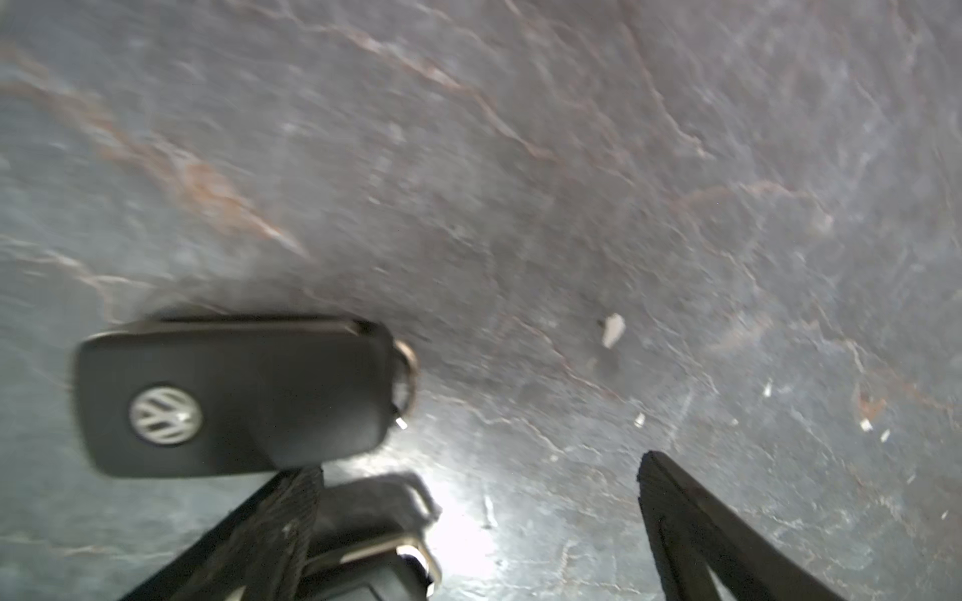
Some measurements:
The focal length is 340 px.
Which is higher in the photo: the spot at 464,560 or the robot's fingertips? The robot's fingertips.
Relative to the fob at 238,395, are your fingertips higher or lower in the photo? Lower.
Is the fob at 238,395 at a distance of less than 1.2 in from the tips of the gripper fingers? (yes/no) No.
